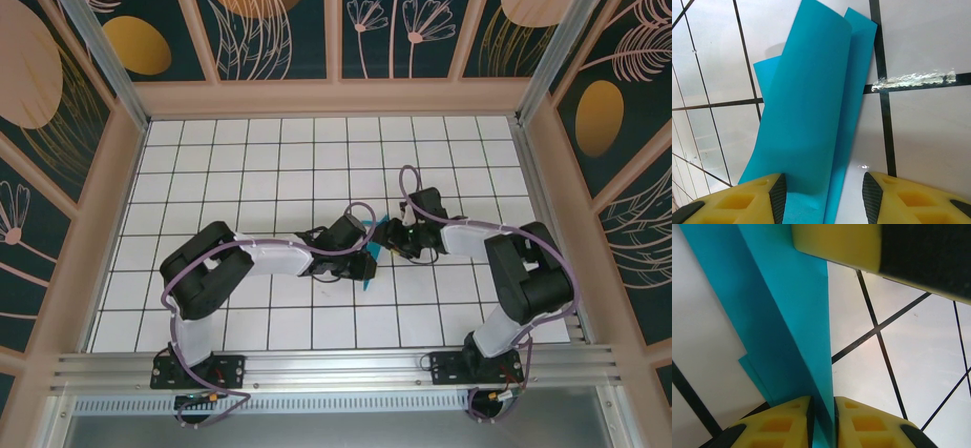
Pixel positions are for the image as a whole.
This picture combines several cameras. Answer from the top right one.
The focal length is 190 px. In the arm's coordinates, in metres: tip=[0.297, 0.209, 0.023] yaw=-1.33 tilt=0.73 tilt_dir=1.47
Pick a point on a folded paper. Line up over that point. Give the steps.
Folded paper: pixel (812, 107)
Going straight down, the gripper lands at: (825, 182)
Offset right in the image: about 0.000 m
Offset up in the image: about 0.040 m
Image right, in the arm's axes = (cos(yaw), sin(yaw)) = (cos(-1.33), sin(-1.33)) = (0.238, -0.971)
Image up, in the arm's axes = (-sin(yaw), cos(yaw)) = (0.971, 0.238)
Move = offset right * image right + offset up * image up = 0.000 * (0.238, -0.971) + 0.040 * (0.971, 0.238) = (0.039, 0.010) m
Goal = tip + move = (0.297, 0.209) + (0.039, 0.010) = (0.336, 0.219) m
Distance to move = sqrt(0.039^2 + 0.010^2) = 0.040 m
Lined up before the move (within 0.02 m)? 0.040 >= 0.02, so no
